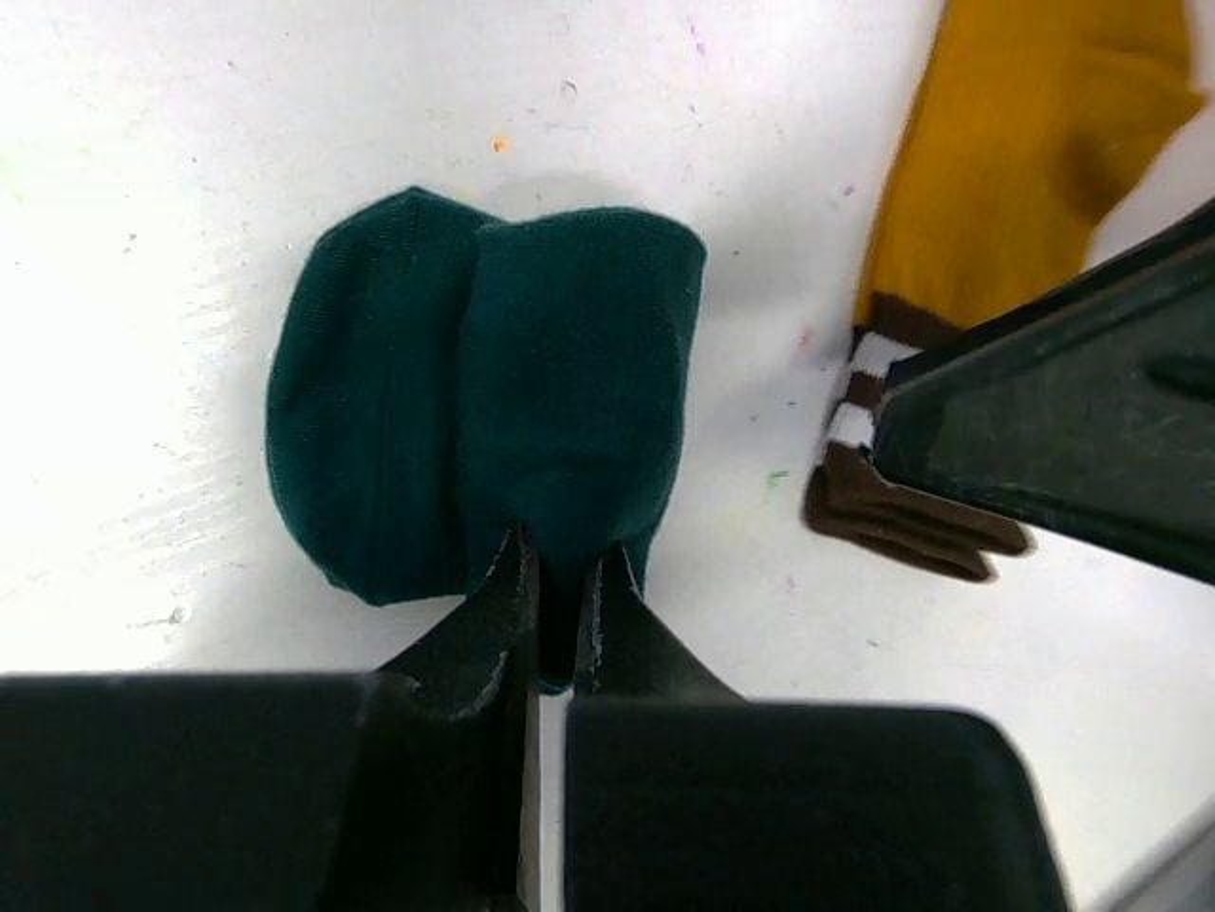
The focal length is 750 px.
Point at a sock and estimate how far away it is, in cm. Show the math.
Position in the image: (361, 398)
Edge pixels: (359, 594), (386, 200)
Size in the image = sqrt((386 - 359)**2 + (594 - 200)**2) = 395 px
Actual size ~ 8.0 cm
Distance = focal length * actual size / size in the image = 750 * 8.0 / 395 = 15.2 cm
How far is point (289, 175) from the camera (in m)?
0.145
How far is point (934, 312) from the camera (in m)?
0.208
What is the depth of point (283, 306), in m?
0.148
